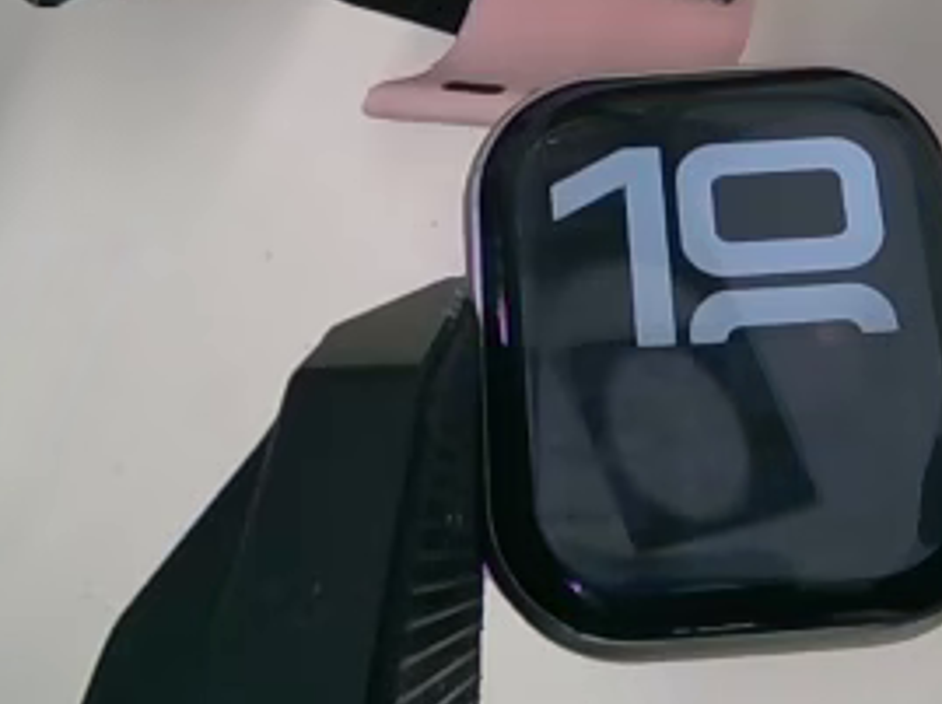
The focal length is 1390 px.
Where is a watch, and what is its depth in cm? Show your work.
Location: (726, 267)
Edges: (718, 76), (754, 646)
Apparent span = √((754 − 718)² + (646 − 76)²) = 571 px
Physical span ≈ 4.0 cm
Depth = focal length × physical span / apparent span = 1390 × 4.0 / 571 = 9.7 cm
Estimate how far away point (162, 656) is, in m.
0.062
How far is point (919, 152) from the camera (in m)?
0.099
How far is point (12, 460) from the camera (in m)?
0.251
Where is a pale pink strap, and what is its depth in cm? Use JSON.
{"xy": [555, 19], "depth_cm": 11.5}
